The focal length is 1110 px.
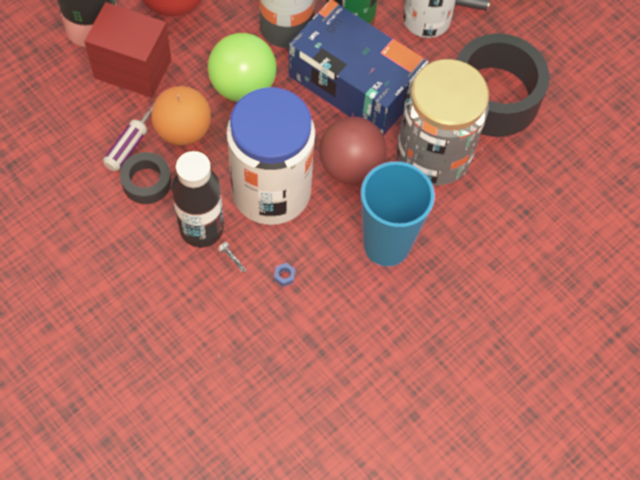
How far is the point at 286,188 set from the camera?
1.05 m

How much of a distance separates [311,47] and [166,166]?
0.636 ft

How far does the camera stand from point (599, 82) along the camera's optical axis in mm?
1214

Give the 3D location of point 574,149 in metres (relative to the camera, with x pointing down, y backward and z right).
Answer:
(-0.096, -1.177, 0.271)

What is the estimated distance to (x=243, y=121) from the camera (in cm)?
101.4

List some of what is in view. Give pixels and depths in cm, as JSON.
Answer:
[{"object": "jar", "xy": [443, 120], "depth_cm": 104.1}, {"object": "box", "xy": [353, 66], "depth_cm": 113.7}]

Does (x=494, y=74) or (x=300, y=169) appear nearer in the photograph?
(x=300, y=169)

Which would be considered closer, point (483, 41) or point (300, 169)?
point (300, 169)

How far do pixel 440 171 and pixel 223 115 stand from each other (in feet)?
0.79

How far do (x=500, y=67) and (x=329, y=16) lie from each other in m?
0.20

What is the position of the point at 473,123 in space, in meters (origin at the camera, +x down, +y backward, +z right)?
(-0.111, -1.054, 0.146)

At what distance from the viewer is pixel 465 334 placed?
3.551 ft

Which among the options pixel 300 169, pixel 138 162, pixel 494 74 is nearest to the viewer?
pixel 300 169

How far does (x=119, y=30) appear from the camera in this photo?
113.7 cm

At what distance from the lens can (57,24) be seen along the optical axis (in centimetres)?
122.0

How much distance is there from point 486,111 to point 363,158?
12.8cm

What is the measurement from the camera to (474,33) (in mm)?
1236

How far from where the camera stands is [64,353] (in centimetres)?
105.9
